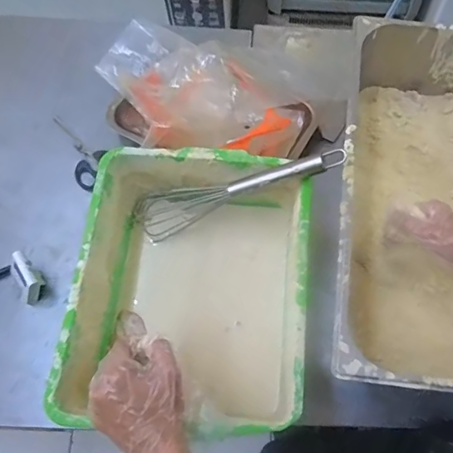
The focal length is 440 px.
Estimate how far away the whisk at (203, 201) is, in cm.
58.9
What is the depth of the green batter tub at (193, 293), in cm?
55.0
